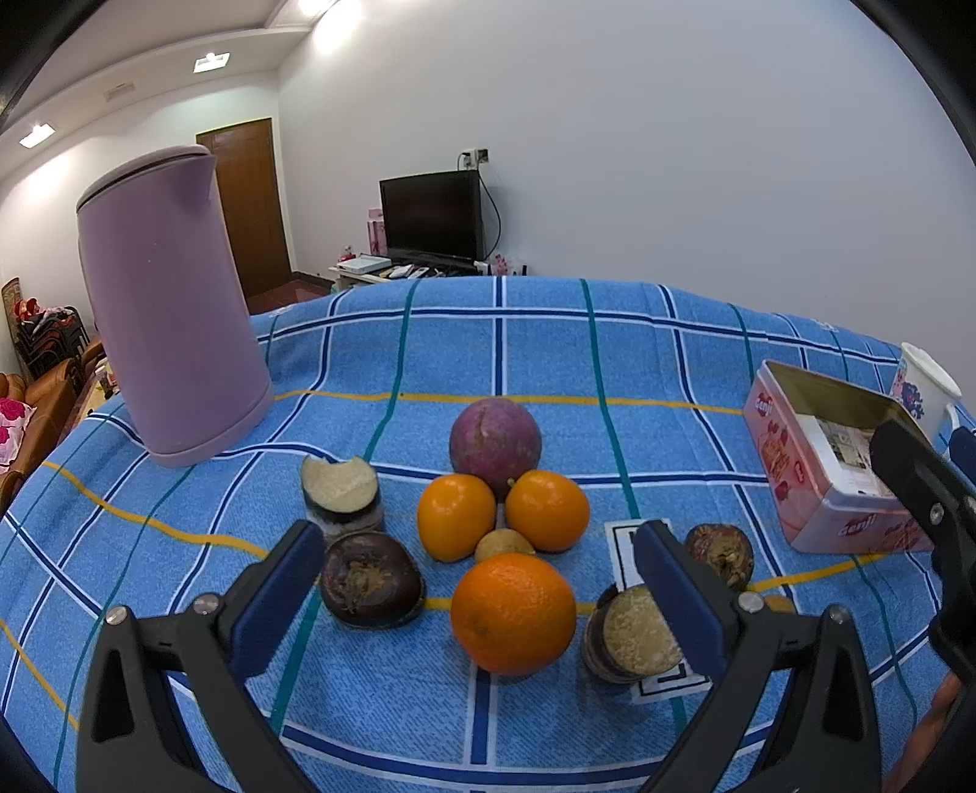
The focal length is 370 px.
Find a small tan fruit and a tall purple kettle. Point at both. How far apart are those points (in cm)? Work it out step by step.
Small tan fruit: pixel (505, 545), depth ≈ 15.0 cm
Tall purple kettle: pixel (171, 305), depth ≈ 17.8 cm
Difference in the image plane ≈ 25.1 cm
Depth difference = 17.8 − 15.0 = 2.8 cm
Straight-line distance = √(difference in the image plane² + depth difference²) = √(25.1² + 2.8²) = 25.3 cm
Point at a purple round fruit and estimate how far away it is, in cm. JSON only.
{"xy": [496, 443], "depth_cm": 17.7}
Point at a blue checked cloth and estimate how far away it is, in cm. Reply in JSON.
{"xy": [427, 342], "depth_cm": 29.8}
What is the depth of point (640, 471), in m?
0.21
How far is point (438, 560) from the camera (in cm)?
16.7
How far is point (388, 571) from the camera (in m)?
0.14
